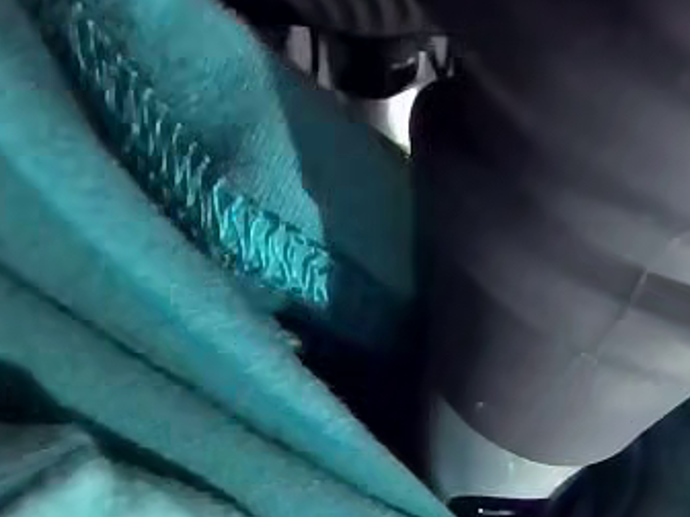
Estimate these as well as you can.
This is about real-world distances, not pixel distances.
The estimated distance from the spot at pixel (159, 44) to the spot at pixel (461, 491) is 63 mm.
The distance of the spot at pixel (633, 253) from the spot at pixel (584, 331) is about 9 mm.
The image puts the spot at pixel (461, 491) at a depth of 75 mm.
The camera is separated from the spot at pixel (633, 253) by 57 mm.
